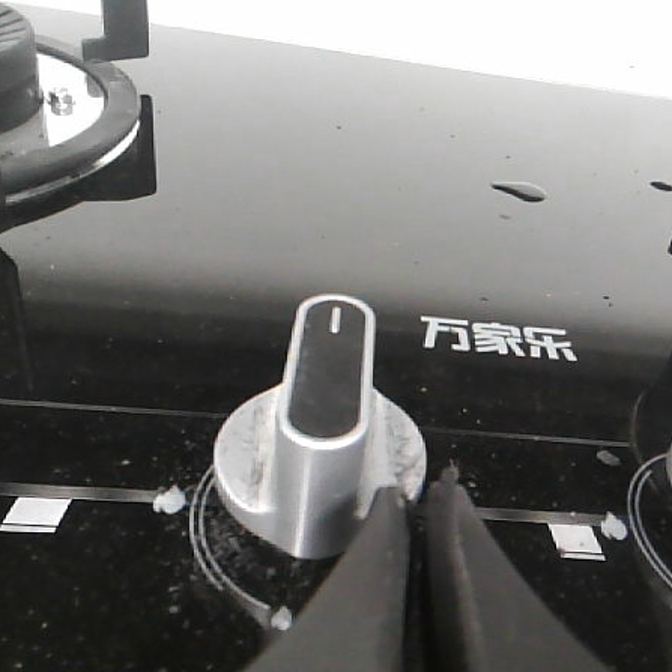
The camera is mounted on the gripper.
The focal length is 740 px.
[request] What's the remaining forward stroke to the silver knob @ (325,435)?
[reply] 0.6 inches
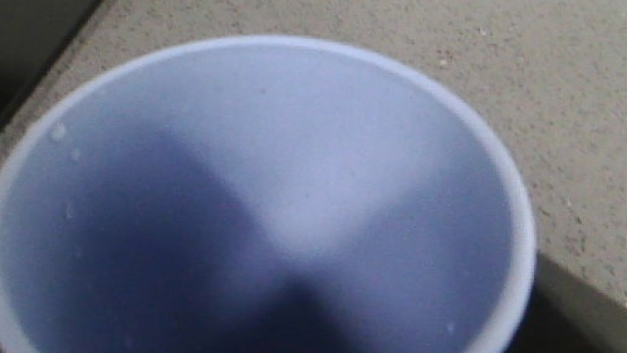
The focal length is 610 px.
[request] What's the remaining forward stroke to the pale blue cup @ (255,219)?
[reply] 0.5 inches
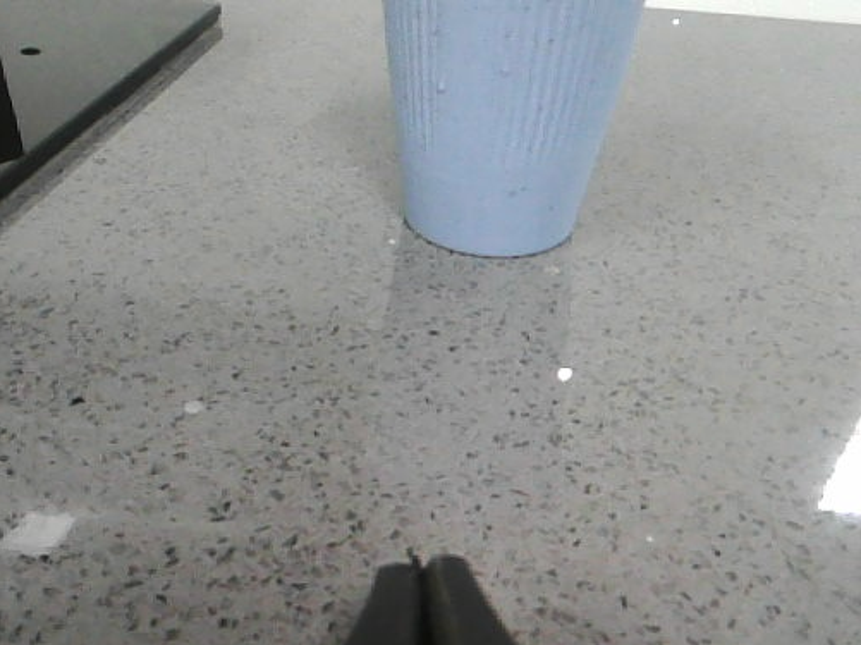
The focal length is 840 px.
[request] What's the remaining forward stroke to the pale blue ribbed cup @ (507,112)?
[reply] 5.3 inches
